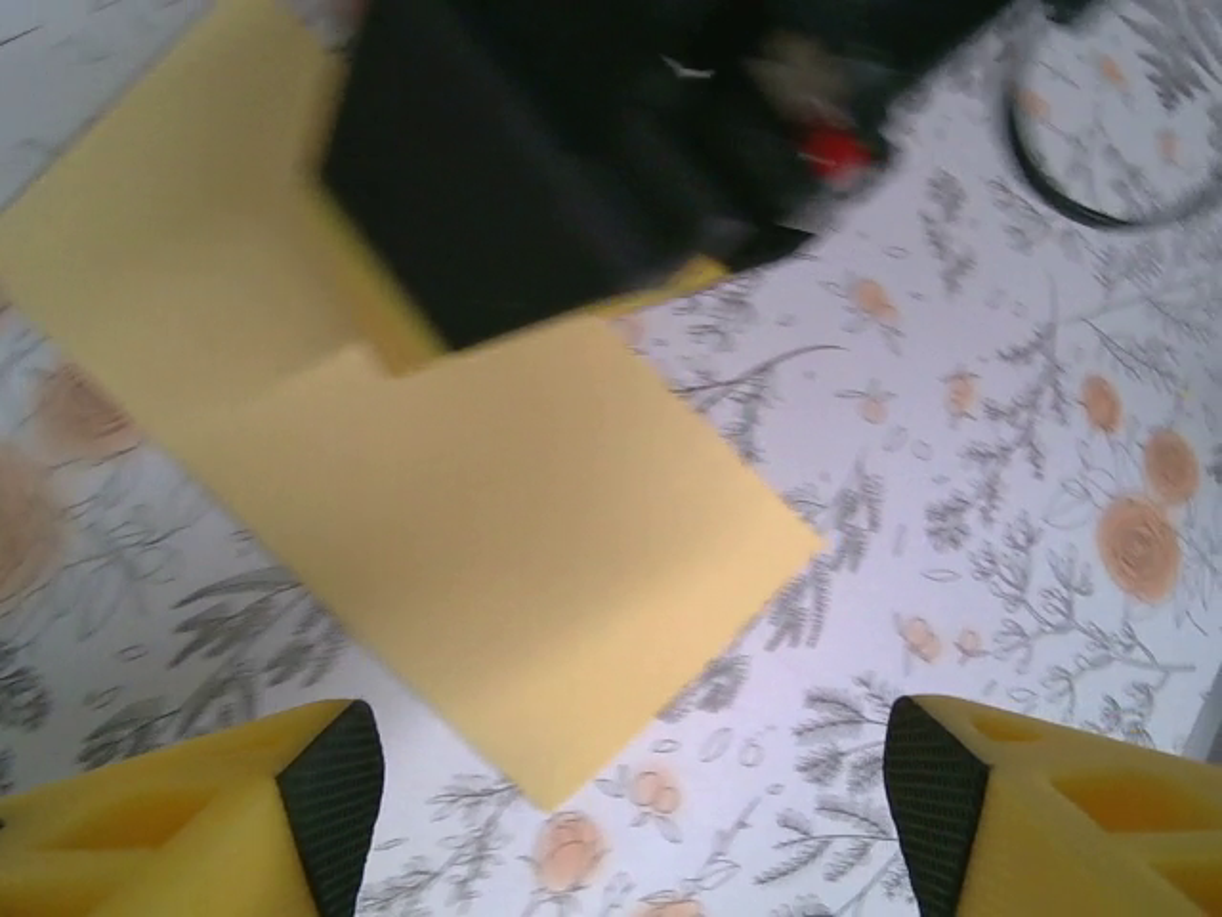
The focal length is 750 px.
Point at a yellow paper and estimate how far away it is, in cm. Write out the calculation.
Pixel: (516, 516)
Edge pixels: (111, 115), (684, 682)
Size in the image = sqrt((684 - 111)^2 + (682 - 115)^2) = 806 px
Real size: about 21.6 cm
Distance from the camera = focal length * real size / size in the image = 750 * 21.6 / 806 = 20.1 cm
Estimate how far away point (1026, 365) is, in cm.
27.8
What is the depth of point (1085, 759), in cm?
7.1
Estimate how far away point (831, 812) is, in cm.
21.4
